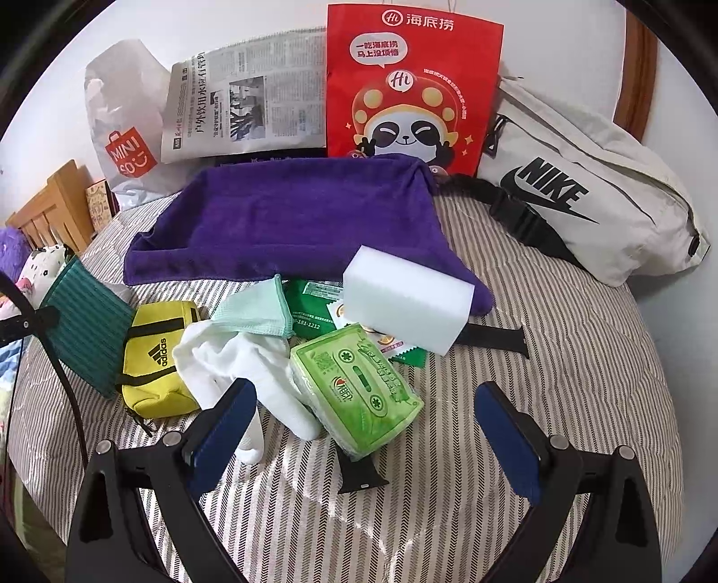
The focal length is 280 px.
Turn this picture upside down. Is the striped bedcover at x=592, y=383 then on the right or left of the white sponge block at x=409, y=302?

left

Suppose the white sponge block at x=409, y=302 is centered in the frame; which way should the camera turn to center the striped bedcover at x=592, y=383 instead, left or right?

right

